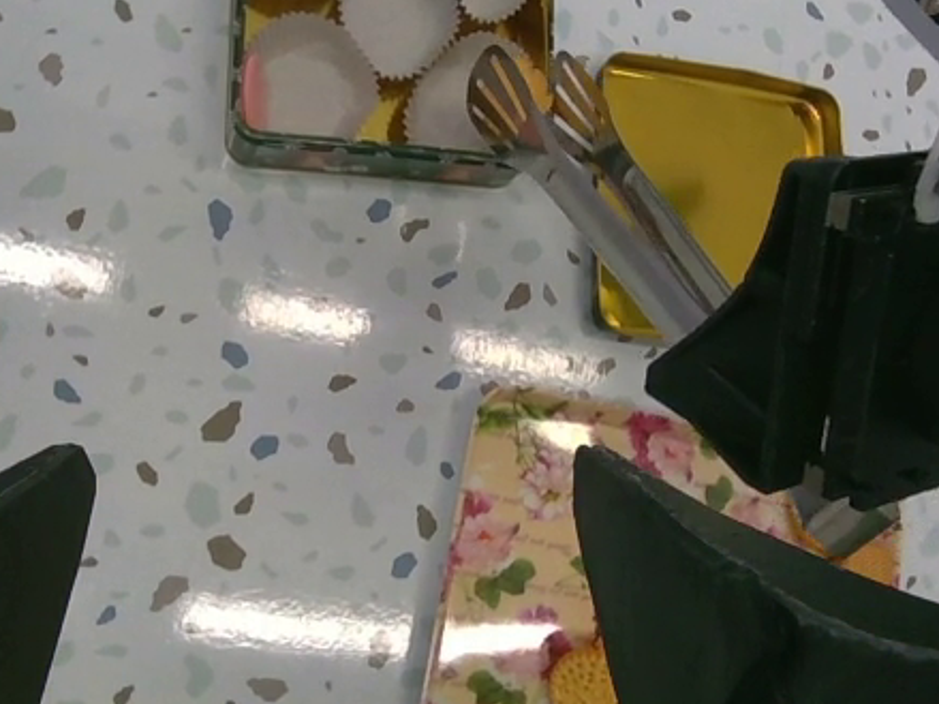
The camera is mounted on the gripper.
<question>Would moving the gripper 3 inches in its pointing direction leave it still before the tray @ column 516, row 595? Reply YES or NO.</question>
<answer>YES</answer>
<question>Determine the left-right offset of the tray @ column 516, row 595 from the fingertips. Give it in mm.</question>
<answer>right 88</answer>
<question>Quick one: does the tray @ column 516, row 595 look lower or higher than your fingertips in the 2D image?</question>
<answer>lower</answer>
